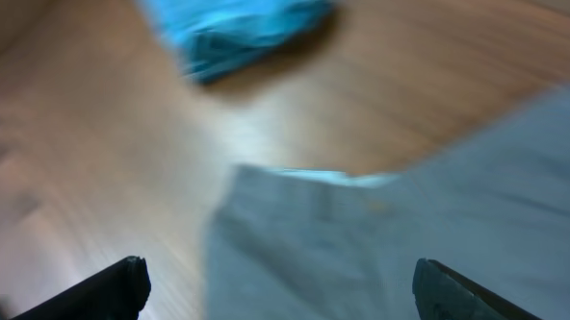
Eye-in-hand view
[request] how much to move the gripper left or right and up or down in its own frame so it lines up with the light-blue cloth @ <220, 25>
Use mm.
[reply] You'd move 81 mm to the left and 61 mm up.
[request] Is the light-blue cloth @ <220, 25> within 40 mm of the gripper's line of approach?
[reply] no
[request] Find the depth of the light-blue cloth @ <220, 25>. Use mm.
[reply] Its depth is about 404 mm.
